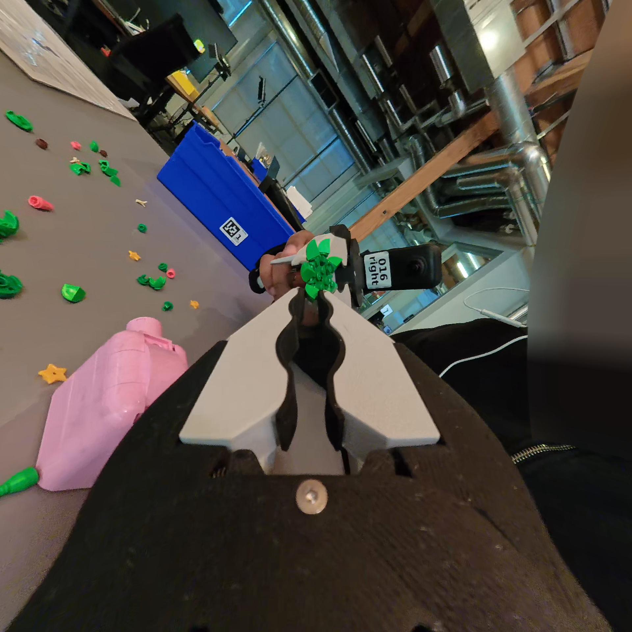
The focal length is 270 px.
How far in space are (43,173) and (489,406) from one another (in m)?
0.455

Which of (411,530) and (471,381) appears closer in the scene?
(411,530)

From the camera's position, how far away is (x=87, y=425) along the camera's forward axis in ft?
0.307

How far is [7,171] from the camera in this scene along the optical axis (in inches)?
7.14

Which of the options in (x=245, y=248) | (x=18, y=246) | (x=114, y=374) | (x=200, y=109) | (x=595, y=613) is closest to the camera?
(x=595, y=613)

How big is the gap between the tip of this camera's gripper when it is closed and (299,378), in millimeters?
238

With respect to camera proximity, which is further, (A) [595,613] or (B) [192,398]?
(B) [192,398]

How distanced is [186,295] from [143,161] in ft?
0.988

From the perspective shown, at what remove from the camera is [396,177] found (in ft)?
14.904

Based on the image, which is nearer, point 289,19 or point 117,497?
point 117,497

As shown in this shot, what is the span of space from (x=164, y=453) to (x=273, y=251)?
25.4cm

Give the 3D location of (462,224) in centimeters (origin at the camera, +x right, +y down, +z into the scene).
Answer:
(226.3, -141.3, 410.2)

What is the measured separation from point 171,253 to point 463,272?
4584 mm

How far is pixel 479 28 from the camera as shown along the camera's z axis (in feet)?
6.220

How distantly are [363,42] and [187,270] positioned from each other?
4995 mm

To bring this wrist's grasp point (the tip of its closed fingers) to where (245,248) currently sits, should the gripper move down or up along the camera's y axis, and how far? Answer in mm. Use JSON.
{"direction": "up", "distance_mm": 107}

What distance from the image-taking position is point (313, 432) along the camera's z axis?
300 mm

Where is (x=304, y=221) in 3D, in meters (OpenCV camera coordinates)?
(-0.106, -0.884, 2.467)

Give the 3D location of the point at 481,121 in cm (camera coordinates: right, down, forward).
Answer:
(160.5, -189.0, 257.3)

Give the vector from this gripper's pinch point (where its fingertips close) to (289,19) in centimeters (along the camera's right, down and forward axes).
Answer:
(-46.6, -526.4, 456.9)

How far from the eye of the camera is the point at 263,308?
43.1cm

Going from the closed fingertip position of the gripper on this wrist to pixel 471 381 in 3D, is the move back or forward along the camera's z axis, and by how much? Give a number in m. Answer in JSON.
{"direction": "forward", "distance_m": 0.156}

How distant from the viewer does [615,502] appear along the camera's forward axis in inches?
7.19

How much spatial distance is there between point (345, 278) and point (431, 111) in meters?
4.395

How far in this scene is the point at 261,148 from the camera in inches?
92.69

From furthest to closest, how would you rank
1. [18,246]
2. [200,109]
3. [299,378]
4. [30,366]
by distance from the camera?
[200,109], [299,378], [18,246], [30,366]

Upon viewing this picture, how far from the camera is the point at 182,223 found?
38.2 cm
